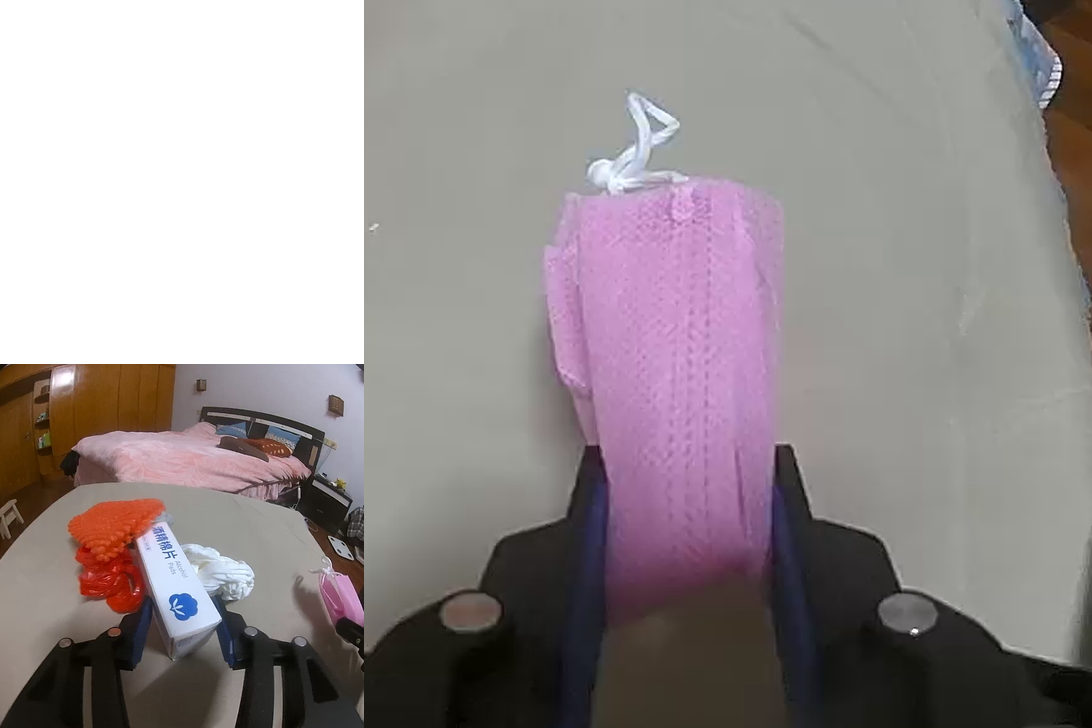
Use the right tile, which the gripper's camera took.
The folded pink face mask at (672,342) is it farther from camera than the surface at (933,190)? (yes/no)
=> no
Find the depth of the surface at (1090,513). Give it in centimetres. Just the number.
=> 13.9
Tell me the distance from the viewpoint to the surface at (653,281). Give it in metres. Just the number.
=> 0.120
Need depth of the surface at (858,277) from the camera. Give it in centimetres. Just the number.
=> 17.9
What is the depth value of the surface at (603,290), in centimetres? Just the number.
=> 12.1
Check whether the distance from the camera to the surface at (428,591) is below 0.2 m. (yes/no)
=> yes
